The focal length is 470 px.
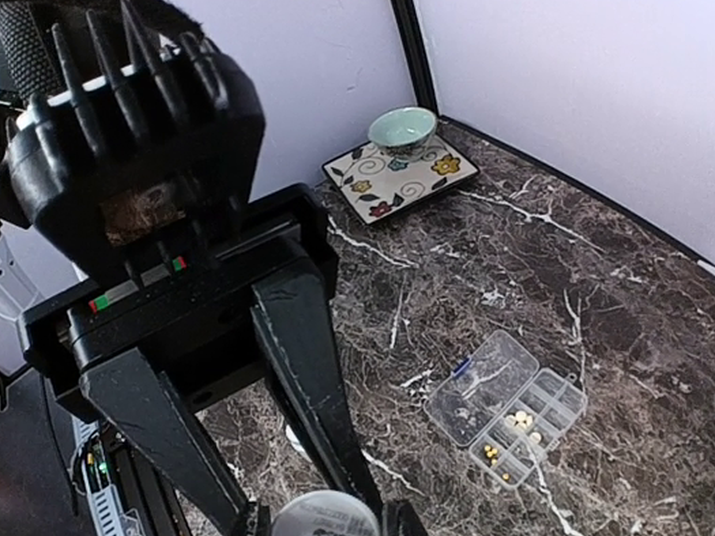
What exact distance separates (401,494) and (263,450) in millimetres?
170

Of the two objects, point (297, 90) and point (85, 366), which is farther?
point (297, 90)

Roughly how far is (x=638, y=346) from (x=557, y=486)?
0.190m

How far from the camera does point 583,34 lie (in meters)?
0.518

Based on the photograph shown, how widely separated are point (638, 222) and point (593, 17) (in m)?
0.287

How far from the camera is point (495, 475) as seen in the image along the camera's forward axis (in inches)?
16.31

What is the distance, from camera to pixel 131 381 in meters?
0.105

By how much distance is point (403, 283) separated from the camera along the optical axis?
0.626 meters

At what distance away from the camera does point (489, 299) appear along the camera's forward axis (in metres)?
0.570

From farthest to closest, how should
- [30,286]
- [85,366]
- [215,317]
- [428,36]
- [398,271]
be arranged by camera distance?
[428,36] > [398,271] > [30,286] > [215,317] > [85,366]

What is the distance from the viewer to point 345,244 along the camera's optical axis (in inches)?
27.82

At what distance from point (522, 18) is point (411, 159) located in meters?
0.305

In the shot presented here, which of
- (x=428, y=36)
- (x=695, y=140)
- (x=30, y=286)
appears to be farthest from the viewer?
(x=428, y=36)

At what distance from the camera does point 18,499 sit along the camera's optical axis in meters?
0.516

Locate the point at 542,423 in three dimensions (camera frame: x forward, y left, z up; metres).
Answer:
(0.439, -0.193, -0.158)

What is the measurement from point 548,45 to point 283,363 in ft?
2.128

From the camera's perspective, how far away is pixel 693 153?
18.54 inches

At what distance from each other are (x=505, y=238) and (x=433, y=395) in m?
0.255

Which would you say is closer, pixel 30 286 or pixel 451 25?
pixel 30 286

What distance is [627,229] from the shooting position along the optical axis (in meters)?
0.583

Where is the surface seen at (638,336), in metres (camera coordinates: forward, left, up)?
(0.477, -0.330, -0.077)

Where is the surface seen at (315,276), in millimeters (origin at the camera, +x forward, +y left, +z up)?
(128, 12, -2)

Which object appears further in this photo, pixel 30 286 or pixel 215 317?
pixel 30 286
